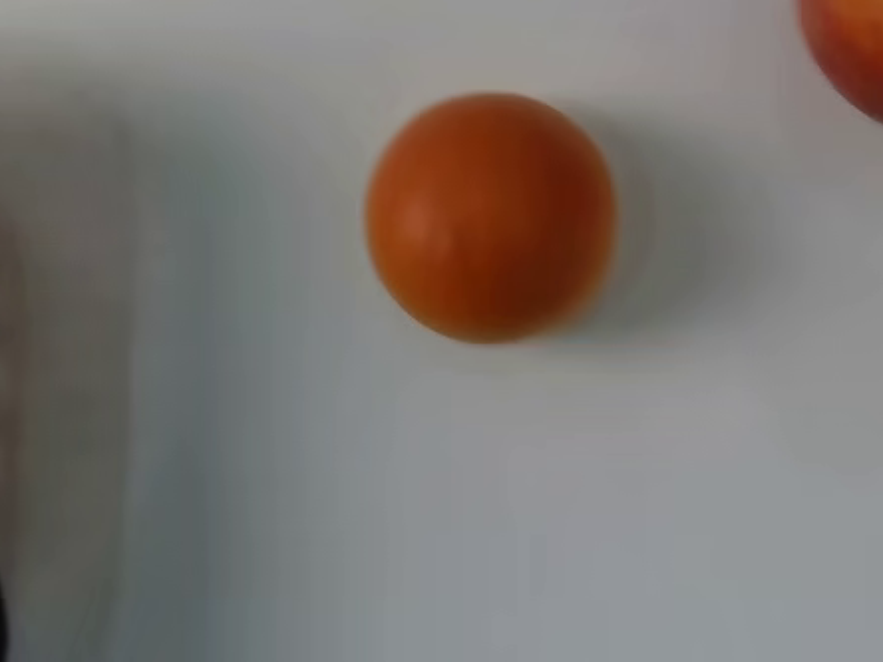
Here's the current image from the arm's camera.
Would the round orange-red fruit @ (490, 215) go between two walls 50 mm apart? no
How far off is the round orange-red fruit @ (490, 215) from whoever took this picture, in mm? 315 mm
